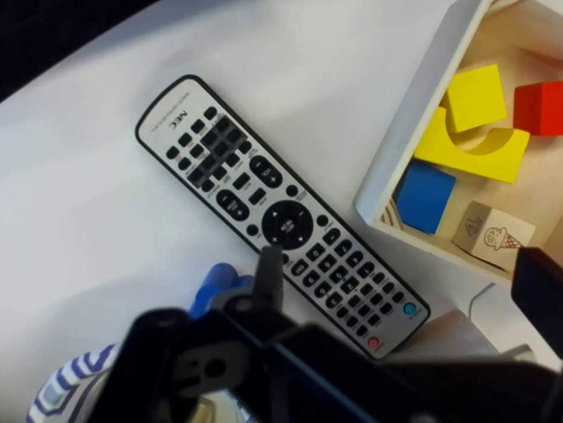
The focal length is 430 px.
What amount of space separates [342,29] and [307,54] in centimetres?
2.4

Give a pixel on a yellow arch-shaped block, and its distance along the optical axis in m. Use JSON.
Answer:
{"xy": [473, 158], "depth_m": 0.232}

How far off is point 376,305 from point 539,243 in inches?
4.58

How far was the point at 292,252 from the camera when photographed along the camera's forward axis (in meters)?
0.250

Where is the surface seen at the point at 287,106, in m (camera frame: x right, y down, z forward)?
(0.004, -0.062, 0.255)

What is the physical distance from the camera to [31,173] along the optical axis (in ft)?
0.874

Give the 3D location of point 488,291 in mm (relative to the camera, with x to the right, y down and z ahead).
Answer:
(137, 53, 275)

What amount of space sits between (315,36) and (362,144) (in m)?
0.068

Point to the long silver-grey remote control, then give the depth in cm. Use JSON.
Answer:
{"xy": [284, 220], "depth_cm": 24.4}

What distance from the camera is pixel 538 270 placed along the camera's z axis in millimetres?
138

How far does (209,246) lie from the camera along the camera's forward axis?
271 mm

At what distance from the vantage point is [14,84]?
0.259 m

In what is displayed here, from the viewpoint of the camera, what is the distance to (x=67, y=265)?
10.87 inches

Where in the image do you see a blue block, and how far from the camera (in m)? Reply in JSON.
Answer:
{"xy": [423, 197], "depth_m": 0.250}

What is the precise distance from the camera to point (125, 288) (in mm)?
278

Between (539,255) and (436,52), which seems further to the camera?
(436,52)

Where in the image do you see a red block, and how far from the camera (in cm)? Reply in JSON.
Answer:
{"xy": [559, 108], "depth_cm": 22.8}

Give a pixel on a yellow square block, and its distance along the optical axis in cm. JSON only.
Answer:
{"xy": [476, 96], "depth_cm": 22.6}

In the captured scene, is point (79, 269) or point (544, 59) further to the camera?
point (79, 269)

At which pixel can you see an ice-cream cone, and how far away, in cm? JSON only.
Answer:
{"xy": [491, 235], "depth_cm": 24.0}

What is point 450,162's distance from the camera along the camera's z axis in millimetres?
232

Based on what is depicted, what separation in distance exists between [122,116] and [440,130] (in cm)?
18.1

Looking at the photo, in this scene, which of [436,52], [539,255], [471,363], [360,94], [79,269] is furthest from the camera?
[79,269]
